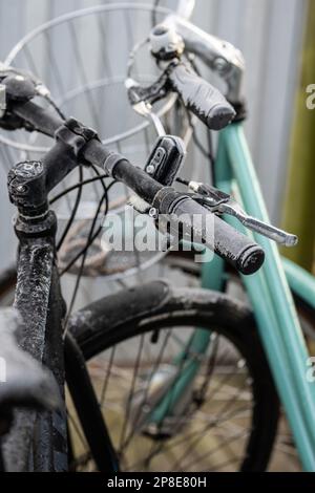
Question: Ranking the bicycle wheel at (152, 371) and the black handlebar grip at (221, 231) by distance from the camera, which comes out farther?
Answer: The bicycle wheel.

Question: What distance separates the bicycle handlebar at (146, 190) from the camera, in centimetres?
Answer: 127.3 centimetres.

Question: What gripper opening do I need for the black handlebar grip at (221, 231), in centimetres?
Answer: 3.0 centimetres.

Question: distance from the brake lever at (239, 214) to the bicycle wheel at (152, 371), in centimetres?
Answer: 85.5 centimetres.

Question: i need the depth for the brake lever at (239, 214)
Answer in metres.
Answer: 1.251 metres.

